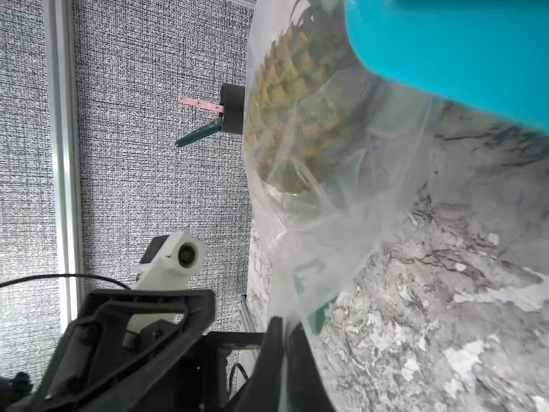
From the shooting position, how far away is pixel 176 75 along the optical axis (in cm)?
52.6

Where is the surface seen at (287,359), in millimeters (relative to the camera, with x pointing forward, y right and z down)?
(79, 4, 48)

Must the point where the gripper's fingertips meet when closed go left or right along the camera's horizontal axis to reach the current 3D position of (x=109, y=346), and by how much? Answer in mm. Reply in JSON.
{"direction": "left", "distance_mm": 89}

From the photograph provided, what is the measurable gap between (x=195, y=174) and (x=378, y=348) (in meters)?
0.515

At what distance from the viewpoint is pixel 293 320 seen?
0.289ft

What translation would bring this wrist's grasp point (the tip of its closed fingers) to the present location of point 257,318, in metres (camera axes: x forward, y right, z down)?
(0.431, -0.043, 0.186)

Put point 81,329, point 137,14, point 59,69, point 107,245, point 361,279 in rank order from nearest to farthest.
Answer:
point 81,329 → point 361,279 → point 59,69 → point 137,14 → point 107,245

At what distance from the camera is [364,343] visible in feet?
0.674

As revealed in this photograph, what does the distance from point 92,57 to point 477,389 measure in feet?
2.296

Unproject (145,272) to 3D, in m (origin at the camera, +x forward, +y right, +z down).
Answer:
(0.193, -0.104, 0.050)

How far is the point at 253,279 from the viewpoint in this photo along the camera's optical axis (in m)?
0.563

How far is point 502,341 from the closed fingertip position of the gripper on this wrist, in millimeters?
112

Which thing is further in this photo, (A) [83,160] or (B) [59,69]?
(A) [83,160]

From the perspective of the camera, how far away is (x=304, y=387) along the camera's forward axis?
0.061m

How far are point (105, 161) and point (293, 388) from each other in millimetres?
598

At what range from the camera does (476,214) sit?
4.82 inches

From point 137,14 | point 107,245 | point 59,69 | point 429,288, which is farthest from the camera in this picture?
point 107,245

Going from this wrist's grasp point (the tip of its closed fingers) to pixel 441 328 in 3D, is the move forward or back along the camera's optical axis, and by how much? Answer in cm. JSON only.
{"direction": "forward", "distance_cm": 4.4}

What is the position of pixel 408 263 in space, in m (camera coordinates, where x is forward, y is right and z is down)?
(0.163, 0.098, 0.038)

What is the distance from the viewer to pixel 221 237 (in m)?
0.632

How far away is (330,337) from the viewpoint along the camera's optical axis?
10.06 inches

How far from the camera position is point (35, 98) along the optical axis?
0.455m

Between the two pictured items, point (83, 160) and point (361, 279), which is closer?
point (361, 279)

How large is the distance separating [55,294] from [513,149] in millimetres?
758

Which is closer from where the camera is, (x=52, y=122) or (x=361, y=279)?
(x=361, y=279)

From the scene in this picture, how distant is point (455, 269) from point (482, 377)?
0.052 m

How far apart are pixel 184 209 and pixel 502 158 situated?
58.8 cm
